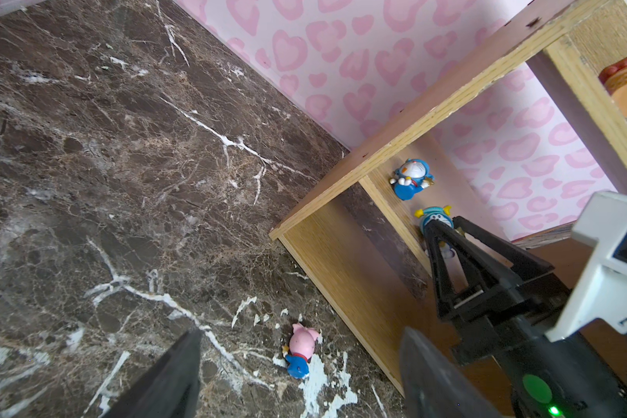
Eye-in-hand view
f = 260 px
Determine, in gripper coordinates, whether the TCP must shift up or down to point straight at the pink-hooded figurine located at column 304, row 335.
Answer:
down
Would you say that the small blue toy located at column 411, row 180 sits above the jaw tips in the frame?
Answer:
yes
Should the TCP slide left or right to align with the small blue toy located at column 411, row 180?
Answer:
right
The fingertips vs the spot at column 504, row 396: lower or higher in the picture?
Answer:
higher
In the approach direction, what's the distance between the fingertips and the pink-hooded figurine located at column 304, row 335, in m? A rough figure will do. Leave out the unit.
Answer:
0.14
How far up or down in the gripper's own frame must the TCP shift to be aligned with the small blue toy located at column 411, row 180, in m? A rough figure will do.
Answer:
0.02 down
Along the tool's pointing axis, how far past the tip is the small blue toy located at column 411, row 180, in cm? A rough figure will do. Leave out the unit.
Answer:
18
